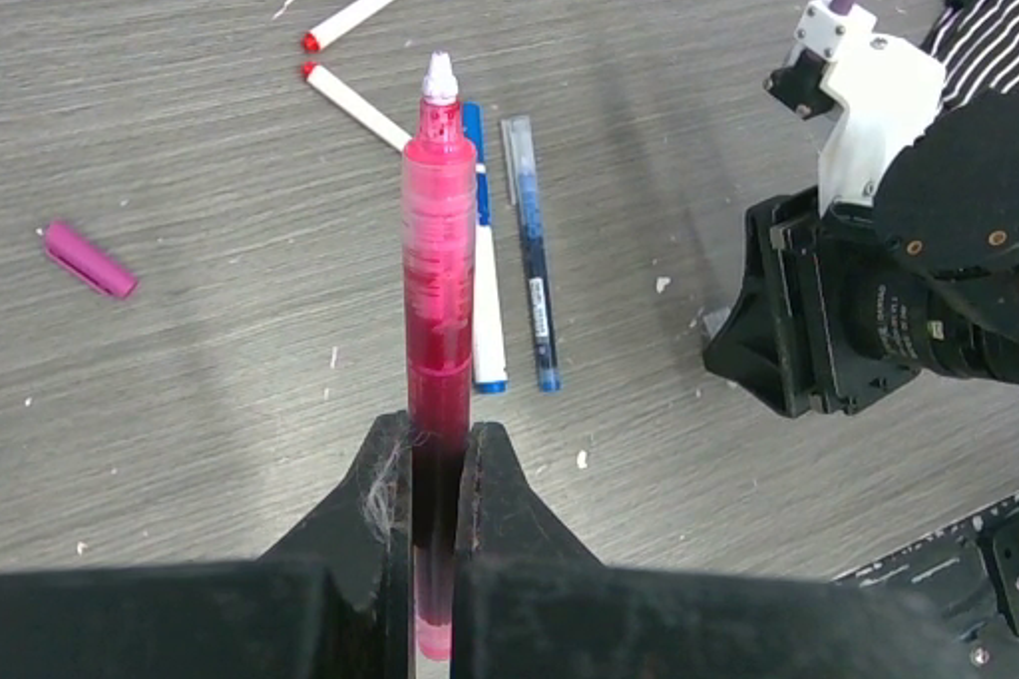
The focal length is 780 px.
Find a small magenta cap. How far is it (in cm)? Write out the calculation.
Location: (70, 247)
Edges: (46, 231), (128, 294)
Size in the image = sqrt((128 - 46)^2 + (294 - 231)^2) = 103 px
Actual size ≈ 4.2 cm
Depth = focal length * actual size / size in the image = 780 * 4.2 / 103 = 31.8 cm
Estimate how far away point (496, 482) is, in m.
0.108
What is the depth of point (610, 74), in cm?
42.7
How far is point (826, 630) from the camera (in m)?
0.034
